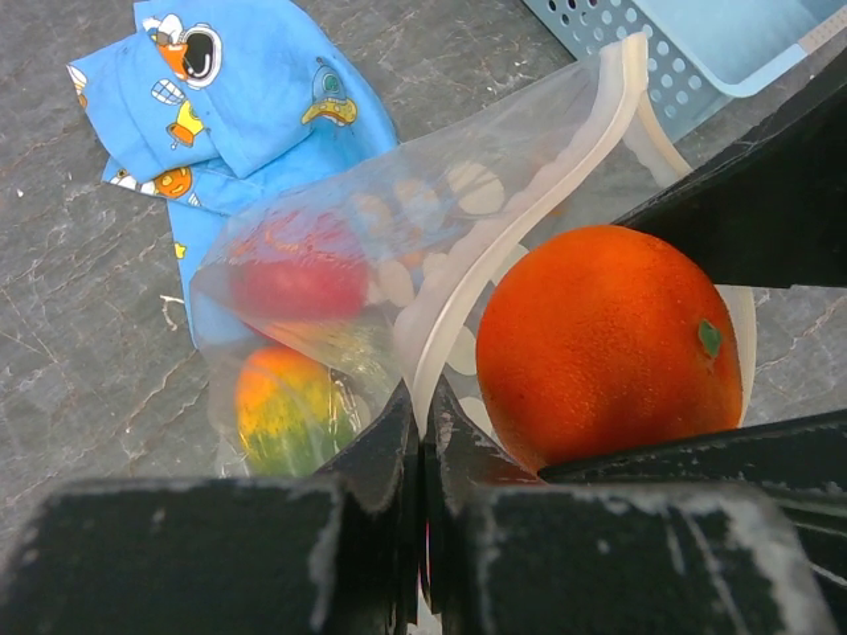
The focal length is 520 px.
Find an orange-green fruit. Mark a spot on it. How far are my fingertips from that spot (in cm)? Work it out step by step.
Where the fingertips would meet: at (423, 383), depth ≈ 14.9 cm
Orange-green fruit: at (606, 353), depth ≈ 11.4 cm
Forward = object depth - fingertip depth = 11.4 - 14.9 = -3.5 cm
Right of the fingertips ≈ 4.1 cm
Down from the fingertips ≈ -1.1 cm
Straight-line distance = √(forward² + right² + down²) = √((-3.5)² + 4.1² + (-1.1)²) = 5.5 cm
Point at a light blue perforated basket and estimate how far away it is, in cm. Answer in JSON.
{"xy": [716, 49], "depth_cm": 40.4}
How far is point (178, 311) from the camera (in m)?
0.34
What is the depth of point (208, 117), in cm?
33.3
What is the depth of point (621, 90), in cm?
12.9
